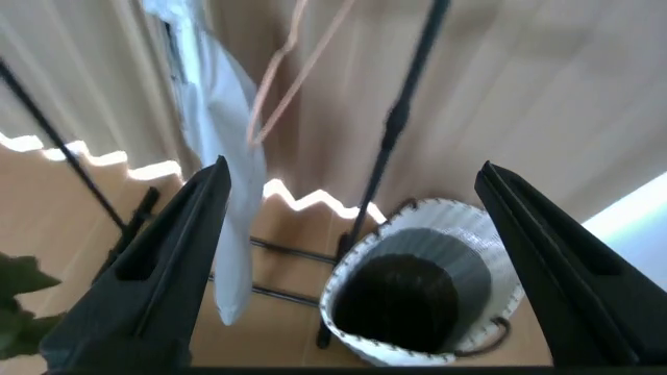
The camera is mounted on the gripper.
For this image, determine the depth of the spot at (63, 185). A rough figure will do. Estimated at 47 in.
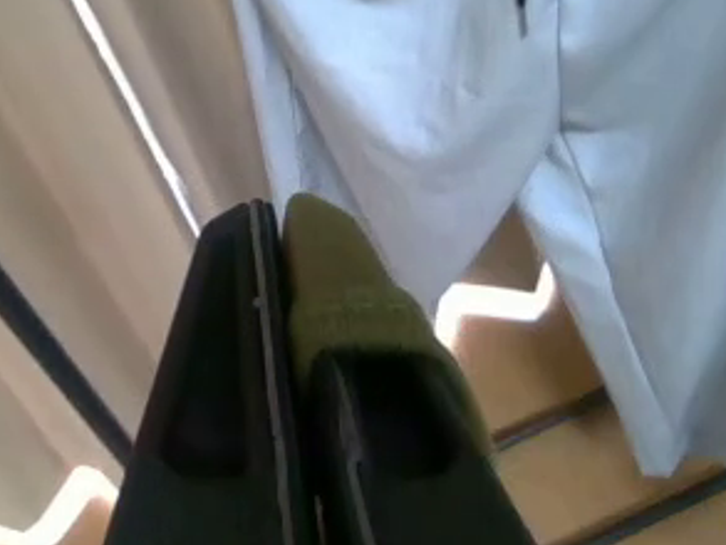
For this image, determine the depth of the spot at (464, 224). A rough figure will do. Estimated at 27 in.
